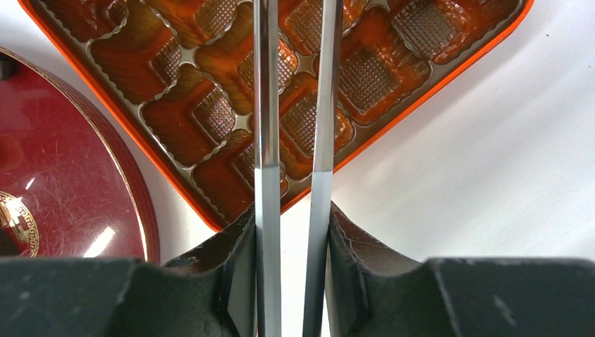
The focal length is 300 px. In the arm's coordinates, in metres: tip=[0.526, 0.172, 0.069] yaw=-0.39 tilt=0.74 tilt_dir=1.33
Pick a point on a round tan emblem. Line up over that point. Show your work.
Round tan emblem: pixel (17, 221)
Spot straight below the gripper: (293, 202)
Gap right in the image ≈ -0.238 m
Gap up in the image ≈ -0.043 m
Image right, in the arm's axes = (cos(yaw), sin(yaw)) = (cos(-0.39), sin(-0.39)) = (0.925, -0.380)
Image up, in the arm's axes = (-sin(yaw), cos(yaw)) = (0.380, 0.925)
Move = gap right · image right + gap up · image up = -0.238 · (0.925, -0.380) + (-0.043) · (0.380, 0.925) = (-0.236, 0.051) m
Goal = tip + move = (0.526, 0.172) + (-0.236, 0.051) = (0.290, 0.223) m
Distance to move = √((-0.236)² + 0.051²) = 0.241 m
Lined up already (within 0.02 m)? 0.241 ≥ 0.02, so no
